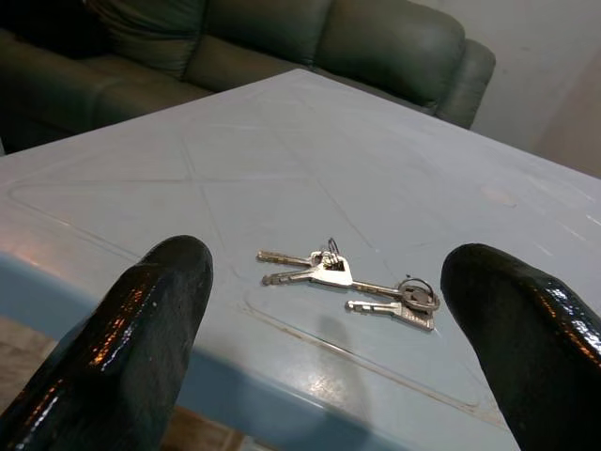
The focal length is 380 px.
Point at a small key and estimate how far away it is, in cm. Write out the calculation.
Location: (423, 319)
Edge pixels: (354, 300), (433, 322)
Span in pixels = √((433 − 354)² + (322 − 300)²) = 82 px
Real span ≈ 5.1 cm
Depth = focal length × real span ÷ span in pixels = 380 × 5.1 ÷ 82 = 23.6 cm
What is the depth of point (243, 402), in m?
0.17
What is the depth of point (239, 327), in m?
0.19
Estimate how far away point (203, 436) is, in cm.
84.2
